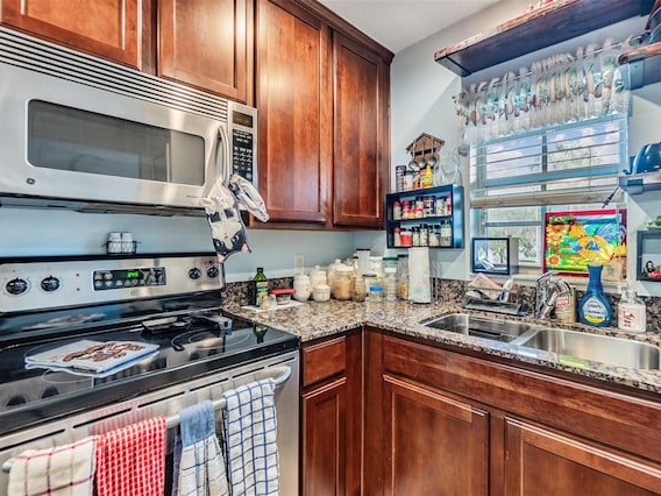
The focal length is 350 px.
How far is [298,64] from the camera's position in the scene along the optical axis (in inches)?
68.1

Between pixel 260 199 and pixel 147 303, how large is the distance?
64 cm

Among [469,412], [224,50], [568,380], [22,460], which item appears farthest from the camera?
[224,50]

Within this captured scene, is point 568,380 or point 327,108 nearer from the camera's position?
point 568,380

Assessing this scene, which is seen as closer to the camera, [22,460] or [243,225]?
[22,460]

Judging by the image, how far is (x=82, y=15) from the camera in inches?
44.5

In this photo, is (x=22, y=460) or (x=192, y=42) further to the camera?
(x=192, y=42)

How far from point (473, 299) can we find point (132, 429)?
1503 mm

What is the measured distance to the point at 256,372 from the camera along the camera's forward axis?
115cm

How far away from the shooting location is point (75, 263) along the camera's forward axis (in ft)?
4.36

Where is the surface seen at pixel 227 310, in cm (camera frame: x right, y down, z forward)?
(-50, 31, 174)

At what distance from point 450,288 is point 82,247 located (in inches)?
68.8

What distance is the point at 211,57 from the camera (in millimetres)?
1418

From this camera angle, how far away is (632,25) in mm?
1394

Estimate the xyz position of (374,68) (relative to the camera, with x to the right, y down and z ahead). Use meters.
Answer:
(0.27, -1.11, 2.16)

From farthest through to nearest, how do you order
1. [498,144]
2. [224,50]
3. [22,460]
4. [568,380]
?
[498,144] > [224,50] > [568,380] > [22,460]

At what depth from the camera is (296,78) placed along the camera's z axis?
172cm

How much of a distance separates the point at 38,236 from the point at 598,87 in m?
2.25

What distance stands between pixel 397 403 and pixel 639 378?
2.69 feet

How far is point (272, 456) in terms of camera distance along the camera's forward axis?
1117mm

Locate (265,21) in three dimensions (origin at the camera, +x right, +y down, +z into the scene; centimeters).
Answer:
(-29, -103, 159)

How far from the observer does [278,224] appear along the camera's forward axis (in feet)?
5.51

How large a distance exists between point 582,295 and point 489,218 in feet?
1.86
